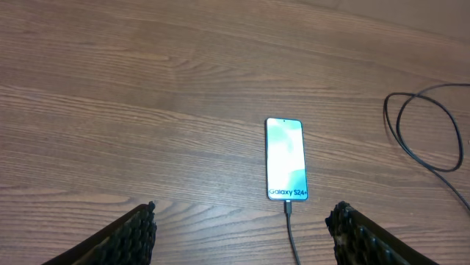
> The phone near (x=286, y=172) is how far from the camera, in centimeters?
about 44.4 cm
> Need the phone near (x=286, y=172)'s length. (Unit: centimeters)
about 15.8 cm
